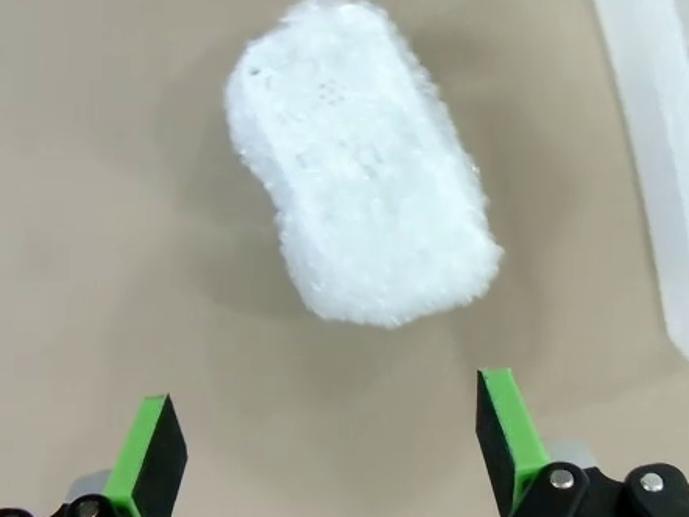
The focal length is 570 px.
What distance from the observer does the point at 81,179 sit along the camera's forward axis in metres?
0.300

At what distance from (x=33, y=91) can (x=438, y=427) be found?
314 millimetres

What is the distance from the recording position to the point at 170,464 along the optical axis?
12.5cm

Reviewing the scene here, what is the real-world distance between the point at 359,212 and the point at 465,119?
3.91 inches

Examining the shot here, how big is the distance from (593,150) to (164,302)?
0.259 meters

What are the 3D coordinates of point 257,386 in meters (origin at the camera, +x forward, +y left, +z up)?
(0.321, 0.050, -0.075)

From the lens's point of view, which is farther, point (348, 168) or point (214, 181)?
point (214, 181)

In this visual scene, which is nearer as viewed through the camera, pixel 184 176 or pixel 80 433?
pixel 184 176

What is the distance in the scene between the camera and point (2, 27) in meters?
0.283

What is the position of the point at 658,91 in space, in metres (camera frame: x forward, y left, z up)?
(0.231, -0.149, 0.077)

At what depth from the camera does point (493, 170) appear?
0.300 meters

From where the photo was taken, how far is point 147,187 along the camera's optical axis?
11.85 inches

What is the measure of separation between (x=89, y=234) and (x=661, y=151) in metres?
0.313

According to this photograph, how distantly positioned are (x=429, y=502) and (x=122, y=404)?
201mm

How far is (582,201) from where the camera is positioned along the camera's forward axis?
30.2 cm

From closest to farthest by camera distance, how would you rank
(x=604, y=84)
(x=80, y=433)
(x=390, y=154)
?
(x=390, y=154) < (x=604, y=84) < (x=80, y=433)

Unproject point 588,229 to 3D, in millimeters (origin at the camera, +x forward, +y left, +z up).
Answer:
(305, -140, 16)

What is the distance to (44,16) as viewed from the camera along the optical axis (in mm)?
282

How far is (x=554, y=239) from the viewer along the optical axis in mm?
306

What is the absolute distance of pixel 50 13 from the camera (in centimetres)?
28.2

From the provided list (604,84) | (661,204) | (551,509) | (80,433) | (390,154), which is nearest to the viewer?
(551,509)

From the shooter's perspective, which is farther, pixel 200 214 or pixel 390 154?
pixel 200 214

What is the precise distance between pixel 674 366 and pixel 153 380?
0.327 meters
